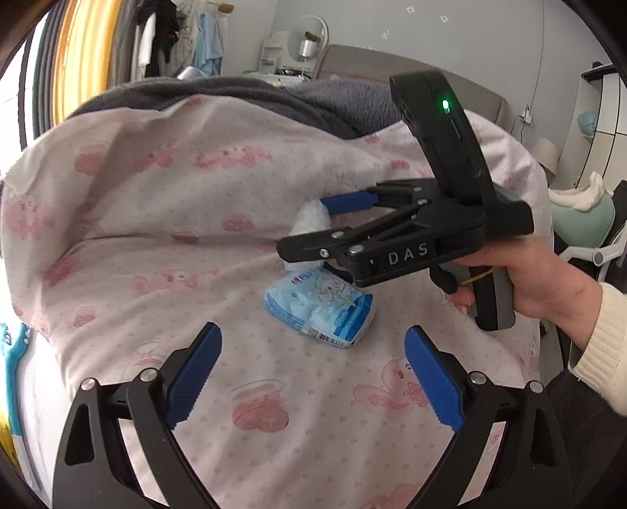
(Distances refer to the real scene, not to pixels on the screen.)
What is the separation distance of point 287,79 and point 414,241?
86.65 inches

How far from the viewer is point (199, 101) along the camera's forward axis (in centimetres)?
20.4

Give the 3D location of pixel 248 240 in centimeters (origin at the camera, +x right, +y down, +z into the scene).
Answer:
(-6.2, -1.8, 23.1)

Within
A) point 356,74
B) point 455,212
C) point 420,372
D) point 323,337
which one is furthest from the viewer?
point 356,74

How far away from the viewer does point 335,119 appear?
0.327 meters

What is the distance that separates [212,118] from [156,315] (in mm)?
201

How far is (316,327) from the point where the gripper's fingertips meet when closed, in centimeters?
2.7

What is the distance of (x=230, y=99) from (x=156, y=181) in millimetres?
131

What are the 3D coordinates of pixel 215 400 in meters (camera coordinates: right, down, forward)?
(-0.054, 0.079, 0.111)

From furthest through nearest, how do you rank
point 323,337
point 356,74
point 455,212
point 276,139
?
1. point 356,74
2. point 276,139
3. point 323,337
4. point 455,212

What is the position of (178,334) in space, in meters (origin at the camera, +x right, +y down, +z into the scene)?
(-0.088, 0.049, 0.136)

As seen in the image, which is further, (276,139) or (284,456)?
(276,139)

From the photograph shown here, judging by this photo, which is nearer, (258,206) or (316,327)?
(316,327)

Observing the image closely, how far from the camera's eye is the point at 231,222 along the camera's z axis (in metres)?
0.215

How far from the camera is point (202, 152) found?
0.673 feet

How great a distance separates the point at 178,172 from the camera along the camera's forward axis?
7.65 inches

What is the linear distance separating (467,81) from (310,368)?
209.0 cm

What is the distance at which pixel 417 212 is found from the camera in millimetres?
136

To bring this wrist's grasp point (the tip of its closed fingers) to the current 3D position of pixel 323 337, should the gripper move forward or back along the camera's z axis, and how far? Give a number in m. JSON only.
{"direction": "forward", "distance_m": 0.024}

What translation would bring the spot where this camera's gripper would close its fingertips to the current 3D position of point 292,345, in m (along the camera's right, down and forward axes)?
(-0.013, 0.021, 0.020)

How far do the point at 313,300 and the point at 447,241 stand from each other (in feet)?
0.309

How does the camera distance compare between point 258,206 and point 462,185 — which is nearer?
point 462,185

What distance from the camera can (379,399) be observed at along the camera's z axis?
12.6cm

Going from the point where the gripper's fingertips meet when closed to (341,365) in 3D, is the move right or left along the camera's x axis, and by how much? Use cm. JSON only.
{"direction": "right", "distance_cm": 1.9}

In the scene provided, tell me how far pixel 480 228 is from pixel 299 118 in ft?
0.961

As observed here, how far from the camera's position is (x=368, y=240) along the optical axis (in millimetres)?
123

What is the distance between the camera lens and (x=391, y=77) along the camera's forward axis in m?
0.093
